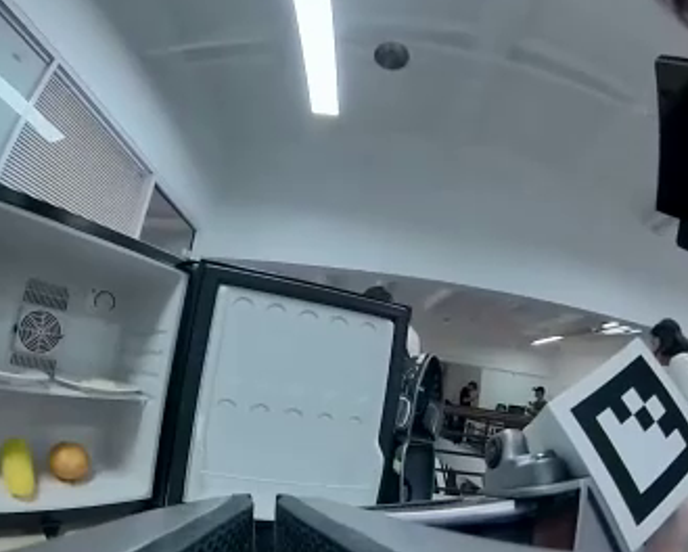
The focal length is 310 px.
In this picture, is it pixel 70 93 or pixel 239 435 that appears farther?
pixel 70 93

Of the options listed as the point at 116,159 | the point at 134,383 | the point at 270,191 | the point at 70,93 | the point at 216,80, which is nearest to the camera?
the point at 134,383

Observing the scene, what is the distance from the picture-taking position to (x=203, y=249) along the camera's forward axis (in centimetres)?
284.5

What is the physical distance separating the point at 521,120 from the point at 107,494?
357.3 centimetres

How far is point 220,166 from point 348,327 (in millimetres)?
3089

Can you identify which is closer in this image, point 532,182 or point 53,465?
point 53,465

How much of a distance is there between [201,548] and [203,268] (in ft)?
1.606

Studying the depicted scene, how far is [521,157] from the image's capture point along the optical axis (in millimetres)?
3151

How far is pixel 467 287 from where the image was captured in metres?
2.831

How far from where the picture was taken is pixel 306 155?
3.123 m

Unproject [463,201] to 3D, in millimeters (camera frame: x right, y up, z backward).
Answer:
(1114, 701, -3021)

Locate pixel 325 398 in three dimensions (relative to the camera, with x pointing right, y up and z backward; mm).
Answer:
(-27, -214, -528)

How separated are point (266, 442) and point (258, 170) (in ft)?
9.975

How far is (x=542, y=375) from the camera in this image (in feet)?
13.675

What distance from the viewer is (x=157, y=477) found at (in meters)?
0.393

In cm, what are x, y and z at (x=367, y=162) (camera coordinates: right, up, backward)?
(24.0, 109.5, -309.9)

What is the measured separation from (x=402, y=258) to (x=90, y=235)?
2658 millimetres

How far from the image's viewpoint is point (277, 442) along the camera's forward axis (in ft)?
1.559

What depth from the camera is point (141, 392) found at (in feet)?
1.490

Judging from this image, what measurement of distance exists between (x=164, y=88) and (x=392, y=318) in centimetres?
260.5

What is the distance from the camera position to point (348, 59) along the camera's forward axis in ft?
7.773

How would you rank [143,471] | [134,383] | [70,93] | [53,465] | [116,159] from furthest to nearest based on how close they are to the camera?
[116,159]
[70,93]
[134,383]
[143,471]
[53,465]

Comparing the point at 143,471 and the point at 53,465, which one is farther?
the point at 143,471
